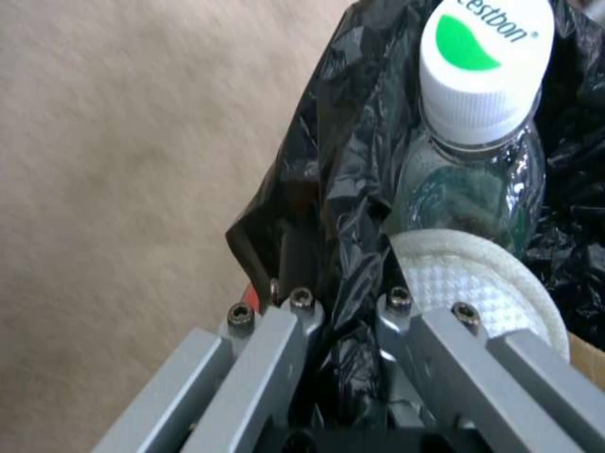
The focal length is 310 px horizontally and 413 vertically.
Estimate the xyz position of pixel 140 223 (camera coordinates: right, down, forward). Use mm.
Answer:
(-239, -2, 450)

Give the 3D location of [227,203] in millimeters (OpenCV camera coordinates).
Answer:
(-127, -27, 518)

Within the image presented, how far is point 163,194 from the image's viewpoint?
47.8 centimetres

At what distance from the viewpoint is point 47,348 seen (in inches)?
14.15

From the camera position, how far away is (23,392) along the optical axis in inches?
13.38

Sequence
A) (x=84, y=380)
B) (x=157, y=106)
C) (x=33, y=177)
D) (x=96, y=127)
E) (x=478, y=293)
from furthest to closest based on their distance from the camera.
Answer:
(x=157, y=106), (x=96, y=127), (x=33, y=177), (x=84, y=380), (x=478, y=293)

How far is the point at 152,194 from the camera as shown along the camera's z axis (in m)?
0.471

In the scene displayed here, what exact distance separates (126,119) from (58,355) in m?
0.277

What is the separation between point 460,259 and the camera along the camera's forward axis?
0.104m

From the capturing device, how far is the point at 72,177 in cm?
43.0

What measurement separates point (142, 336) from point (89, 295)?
0.252ft

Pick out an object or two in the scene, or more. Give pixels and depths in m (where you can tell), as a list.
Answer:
- white disc (454, 284): 0.105 m
- white cap (482, 69)
- black bag (339, 157)

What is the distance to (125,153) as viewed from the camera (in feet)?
1.550

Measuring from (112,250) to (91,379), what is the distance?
12.6 centimetres

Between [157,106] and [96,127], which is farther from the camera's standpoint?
[157,106]

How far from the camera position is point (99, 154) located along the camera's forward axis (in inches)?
17.93

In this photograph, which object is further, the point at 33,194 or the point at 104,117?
the point at 104,117

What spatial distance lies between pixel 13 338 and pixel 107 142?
0.228 m
